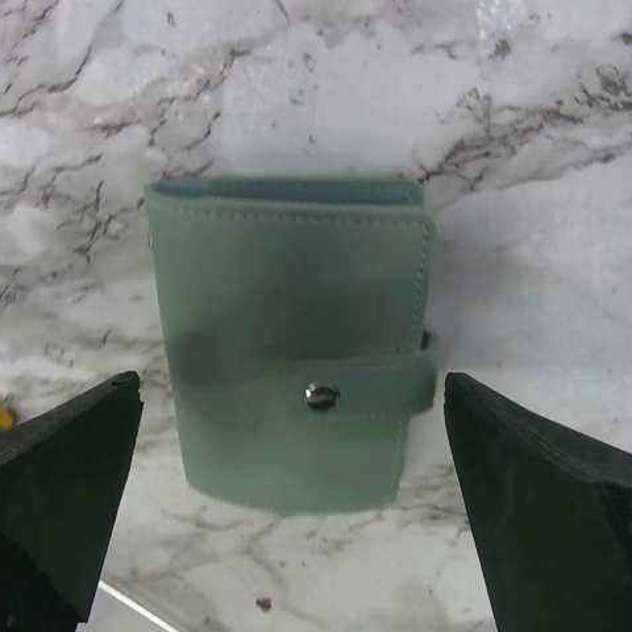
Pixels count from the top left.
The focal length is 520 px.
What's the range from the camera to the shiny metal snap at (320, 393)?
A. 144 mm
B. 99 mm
A
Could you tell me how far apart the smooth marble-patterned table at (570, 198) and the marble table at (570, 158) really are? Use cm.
1.0 cm
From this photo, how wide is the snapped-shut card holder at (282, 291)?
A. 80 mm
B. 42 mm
A
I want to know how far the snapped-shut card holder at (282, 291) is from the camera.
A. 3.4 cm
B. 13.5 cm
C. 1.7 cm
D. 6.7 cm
B
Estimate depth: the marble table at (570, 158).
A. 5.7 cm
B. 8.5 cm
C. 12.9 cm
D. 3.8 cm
C
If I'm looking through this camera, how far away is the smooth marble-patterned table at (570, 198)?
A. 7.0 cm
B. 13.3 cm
B
